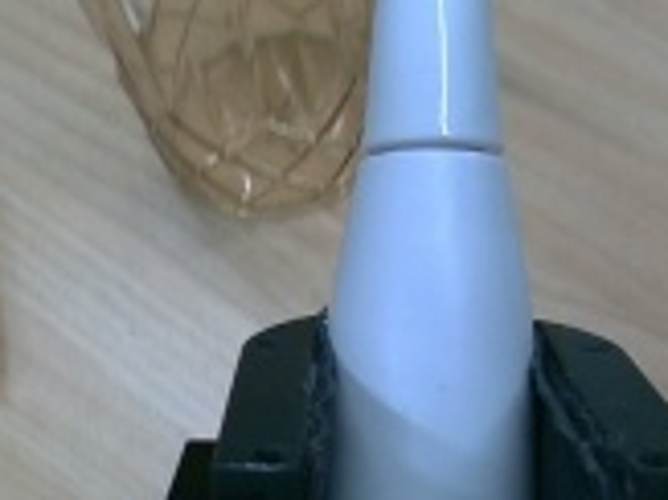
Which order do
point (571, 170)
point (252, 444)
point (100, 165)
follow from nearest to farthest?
1. point (252, 444)
2. point (571, 170)
3. point (100, 165)

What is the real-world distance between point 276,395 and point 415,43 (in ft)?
0.133

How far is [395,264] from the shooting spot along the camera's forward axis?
0.303ft

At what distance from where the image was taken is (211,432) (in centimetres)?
21.3

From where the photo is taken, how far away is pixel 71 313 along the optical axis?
23.7cm

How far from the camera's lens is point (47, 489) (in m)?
0.210

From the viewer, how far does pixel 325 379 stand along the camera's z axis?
0.306 ft

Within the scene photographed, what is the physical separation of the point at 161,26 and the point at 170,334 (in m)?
0.079

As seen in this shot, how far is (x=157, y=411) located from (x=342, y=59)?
0.313ft

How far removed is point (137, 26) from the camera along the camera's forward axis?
0.189 m

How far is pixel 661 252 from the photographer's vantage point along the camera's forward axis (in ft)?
0.738

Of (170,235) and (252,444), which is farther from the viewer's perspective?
(170,235)

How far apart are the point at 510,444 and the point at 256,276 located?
5.96 inches

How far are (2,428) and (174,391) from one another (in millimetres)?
44

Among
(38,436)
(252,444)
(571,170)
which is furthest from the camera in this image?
(571,170)

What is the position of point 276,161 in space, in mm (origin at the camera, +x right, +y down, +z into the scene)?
(-14, -22, 231)

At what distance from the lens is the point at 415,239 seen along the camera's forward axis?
0.092 metres

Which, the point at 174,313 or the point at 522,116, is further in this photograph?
the point at 522,116

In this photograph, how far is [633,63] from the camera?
260 mm

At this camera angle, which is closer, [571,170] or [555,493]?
[555,493]

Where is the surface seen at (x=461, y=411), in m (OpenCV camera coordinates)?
(0.013, 0.016, 0.088)

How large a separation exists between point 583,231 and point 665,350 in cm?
3.8

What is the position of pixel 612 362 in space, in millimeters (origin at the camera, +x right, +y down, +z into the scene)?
(29, 12, 91)
